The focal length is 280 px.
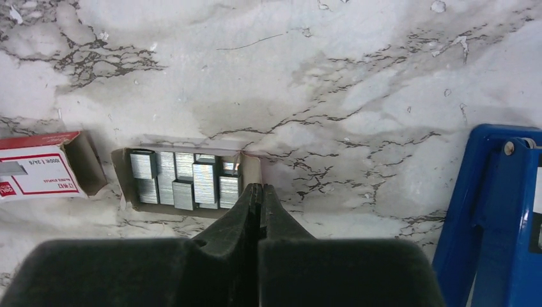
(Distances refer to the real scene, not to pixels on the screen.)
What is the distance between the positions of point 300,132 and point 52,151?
14.4 cm

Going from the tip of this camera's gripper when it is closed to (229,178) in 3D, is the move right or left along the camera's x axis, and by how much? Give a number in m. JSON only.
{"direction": "left", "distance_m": 0.020}

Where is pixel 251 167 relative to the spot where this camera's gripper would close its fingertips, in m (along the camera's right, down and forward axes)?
(-0.007, -0.012, 0.010)

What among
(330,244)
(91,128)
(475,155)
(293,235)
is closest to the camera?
(330,244)

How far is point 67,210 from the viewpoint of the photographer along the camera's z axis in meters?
0.195

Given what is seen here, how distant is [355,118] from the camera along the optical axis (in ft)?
0.478

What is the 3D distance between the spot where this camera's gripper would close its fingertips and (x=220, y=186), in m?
0.029

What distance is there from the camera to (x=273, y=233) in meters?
0.081

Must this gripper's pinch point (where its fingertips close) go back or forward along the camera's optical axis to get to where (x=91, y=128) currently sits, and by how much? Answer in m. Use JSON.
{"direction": "forward", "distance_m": 0.023}

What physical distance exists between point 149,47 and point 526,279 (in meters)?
0.206

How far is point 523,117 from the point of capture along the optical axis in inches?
5.24

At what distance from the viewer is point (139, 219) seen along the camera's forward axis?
187mm

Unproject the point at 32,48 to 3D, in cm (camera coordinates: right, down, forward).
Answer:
(-14.2, -6.3, 16.3)

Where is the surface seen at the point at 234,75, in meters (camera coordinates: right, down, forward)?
(-0.021, -0.043, 0.149)

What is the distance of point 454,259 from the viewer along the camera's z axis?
149 mm

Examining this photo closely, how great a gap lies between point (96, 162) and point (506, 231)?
22.3 centimetres

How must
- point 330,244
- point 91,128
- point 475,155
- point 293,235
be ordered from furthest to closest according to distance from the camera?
point 91,128
point 475,155
point 293,235
point 330,244

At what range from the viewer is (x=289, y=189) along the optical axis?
164 millimetres

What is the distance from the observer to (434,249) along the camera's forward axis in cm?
16.1

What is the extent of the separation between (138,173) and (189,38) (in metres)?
0.082

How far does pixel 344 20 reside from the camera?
13.3 cm

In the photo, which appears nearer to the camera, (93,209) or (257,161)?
(257,161)

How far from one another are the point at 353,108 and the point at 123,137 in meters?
0.138

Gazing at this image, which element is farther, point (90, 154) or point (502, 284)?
point (90, 154)

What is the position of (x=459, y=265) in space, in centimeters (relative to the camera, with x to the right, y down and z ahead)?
(10.1, 6.0, 14.9)

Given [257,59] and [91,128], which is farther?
[91,128]

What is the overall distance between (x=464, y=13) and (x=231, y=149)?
132 millimetres
